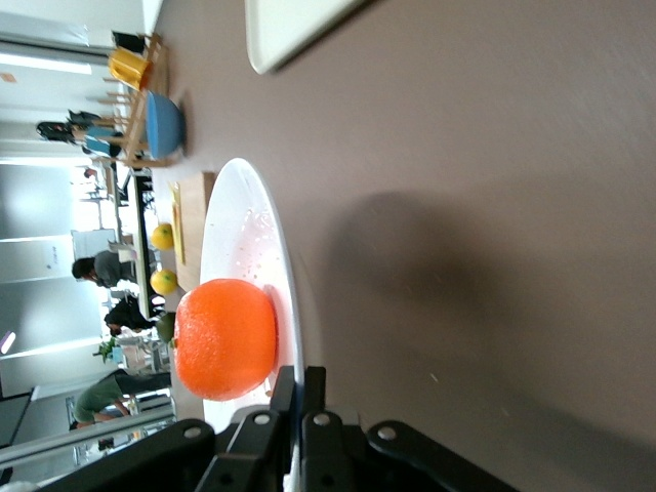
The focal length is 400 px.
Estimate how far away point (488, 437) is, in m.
0.207
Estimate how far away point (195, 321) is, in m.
0.207
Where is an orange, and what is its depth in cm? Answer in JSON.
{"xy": [224, 337], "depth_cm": 20.2}
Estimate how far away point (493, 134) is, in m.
0.189
